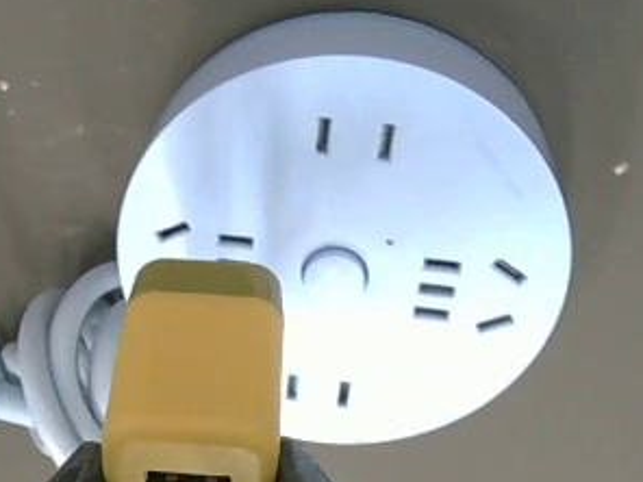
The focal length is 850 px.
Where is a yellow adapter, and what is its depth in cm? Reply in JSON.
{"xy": [198, 374], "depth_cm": 13.1}
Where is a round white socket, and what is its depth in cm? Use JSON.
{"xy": [348, 153], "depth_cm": 17.4}
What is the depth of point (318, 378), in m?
0.210
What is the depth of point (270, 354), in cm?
13.5
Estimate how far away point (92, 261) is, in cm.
24.0
